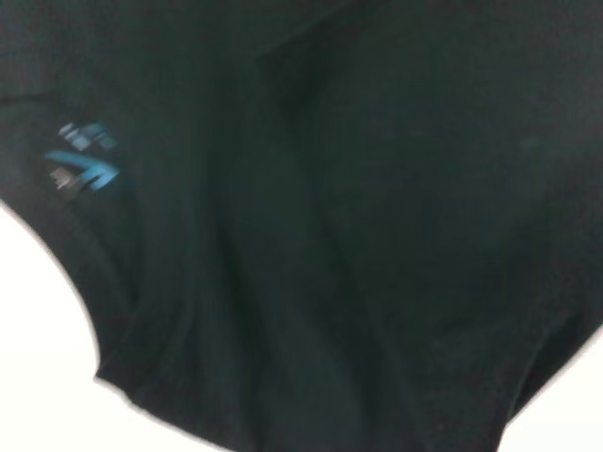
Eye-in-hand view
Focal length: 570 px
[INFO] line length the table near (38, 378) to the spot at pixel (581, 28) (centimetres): 27.1
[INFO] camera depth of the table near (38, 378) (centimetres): 26.6
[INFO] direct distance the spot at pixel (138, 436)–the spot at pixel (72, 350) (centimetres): 5.0
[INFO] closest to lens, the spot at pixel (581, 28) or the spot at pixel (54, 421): spot at pixel (581, 28)
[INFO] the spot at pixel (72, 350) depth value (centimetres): 26.1
